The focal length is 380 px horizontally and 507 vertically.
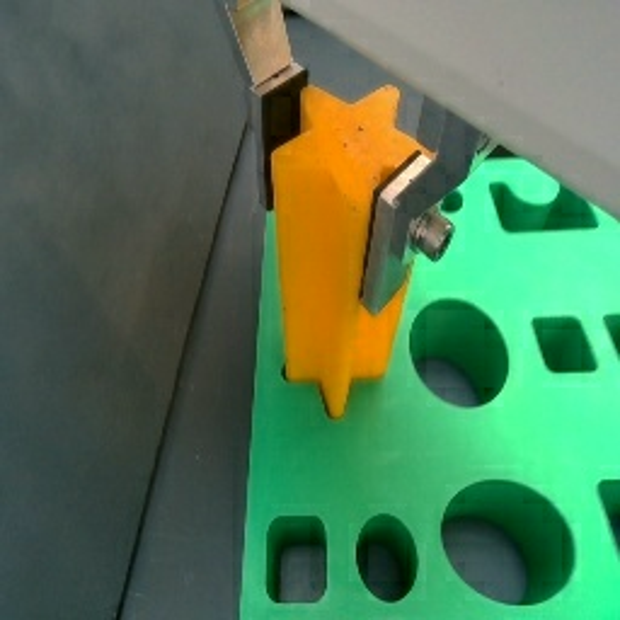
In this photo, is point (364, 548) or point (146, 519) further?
point (146, 519)

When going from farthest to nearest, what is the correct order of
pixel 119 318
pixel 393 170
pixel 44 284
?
1. pixel 119 318
2. pixel 44 284
3. pixel 393 170

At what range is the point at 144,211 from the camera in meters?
0.277

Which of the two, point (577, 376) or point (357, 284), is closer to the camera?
point (357, 284)

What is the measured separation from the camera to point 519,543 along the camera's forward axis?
0.195 meters

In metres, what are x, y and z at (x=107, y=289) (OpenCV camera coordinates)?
(-0.126, -0.011, 0.243)

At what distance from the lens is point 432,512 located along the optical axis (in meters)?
0.174

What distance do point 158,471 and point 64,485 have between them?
0.179 feet

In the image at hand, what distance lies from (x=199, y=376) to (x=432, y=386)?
160 millimetres

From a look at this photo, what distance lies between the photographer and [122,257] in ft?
0.841

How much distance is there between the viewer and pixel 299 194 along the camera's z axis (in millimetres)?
132

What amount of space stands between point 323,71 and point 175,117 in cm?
19.6

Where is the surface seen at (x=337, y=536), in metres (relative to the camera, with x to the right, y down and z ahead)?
(0.016, 0.077, 0.172)

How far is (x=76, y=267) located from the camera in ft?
0.760

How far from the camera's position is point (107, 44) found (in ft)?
0.953

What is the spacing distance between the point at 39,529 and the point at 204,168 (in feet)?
0.762

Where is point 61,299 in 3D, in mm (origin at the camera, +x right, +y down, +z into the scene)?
(-142, -6, 221)

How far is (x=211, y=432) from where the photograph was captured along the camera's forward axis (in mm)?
251

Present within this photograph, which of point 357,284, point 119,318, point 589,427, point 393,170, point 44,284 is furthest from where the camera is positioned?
point 119,318

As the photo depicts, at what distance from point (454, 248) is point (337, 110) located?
14.0 cm

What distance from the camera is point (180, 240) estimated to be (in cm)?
29.5

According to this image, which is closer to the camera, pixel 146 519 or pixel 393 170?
pixel 393 170

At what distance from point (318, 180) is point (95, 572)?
19.5 centimetres
